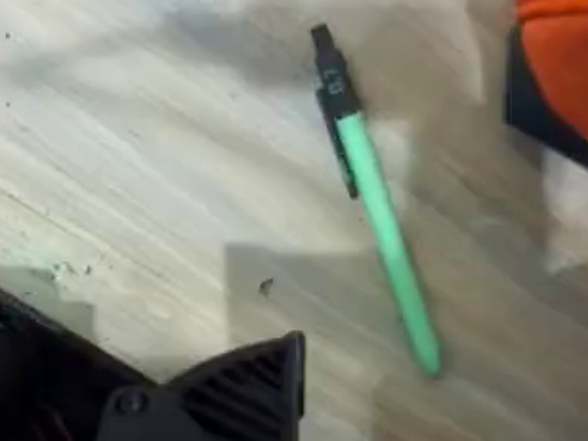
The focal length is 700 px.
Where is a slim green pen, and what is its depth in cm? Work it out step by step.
Position in the image: (382, 230)
Endpoints: (315, 28), (430, 376)
Span in pixels = sqrt((430 - 315)^2 + (376 - 28)^2) = 367 px
Actual span ≈ 14.8 cm
Depth = focal length * actual span / span in pixels = 700 * 14.8 / 367 = 28.2 cm
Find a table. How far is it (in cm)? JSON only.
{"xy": [44, 144], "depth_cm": 27.9}
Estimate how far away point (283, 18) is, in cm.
26.3
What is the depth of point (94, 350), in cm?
30.4
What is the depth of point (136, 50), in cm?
26.7
